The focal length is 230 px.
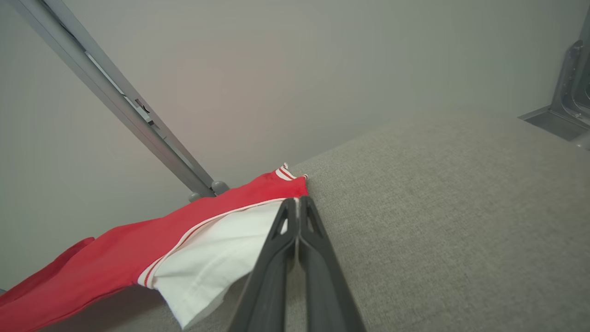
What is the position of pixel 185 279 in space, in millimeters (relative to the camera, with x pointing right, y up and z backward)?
(-74, -78, -156)

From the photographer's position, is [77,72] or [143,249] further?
[77,72]

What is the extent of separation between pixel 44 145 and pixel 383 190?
707 millimetres

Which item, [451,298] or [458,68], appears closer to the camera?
[451,298]

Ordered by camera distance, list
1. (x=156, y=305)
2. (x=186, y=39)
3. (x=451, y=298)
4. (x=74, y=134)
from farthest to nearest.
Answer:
(x=74, y=134) > (x=186, y=39) > (x=156, y=305) > (x=451, y=298)

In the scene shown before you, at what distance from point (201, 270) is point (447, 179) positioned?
0.704 feet

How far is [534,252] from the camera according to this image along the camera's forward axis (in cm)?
13.5

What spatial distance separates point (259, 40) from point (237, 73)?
77 mm

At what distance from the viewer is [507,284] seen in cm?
12.9

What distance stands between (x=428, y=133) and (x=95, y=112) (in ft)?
2.022

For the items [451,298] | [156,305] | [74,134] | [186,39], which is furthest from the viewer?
[74,134]

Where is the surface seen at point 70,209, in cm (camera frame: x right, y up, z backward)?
(-60.8, -11.8, -60.7)

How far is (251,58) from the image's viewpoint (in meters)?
0.453

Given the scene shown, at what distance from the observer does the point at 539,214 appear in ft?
0.493

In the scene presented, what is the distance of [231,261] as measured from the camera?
0.152m

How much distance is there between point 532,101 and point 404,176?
659 mm

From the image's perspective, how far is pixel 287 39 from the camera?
1.442 feet

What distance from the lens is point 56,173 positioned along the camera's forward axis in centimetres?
53.9

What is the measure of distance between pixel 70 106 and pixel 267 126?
16.06 inches

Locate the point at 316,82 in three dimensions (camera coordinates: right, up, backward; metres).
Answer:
(0.051, 0.181, -0.496)

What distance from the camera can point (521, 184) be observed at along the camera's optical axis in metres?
0.171

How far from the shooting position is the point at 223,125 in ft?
1.744

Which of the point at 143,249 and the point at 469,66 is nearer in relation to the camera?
the point at 143,249
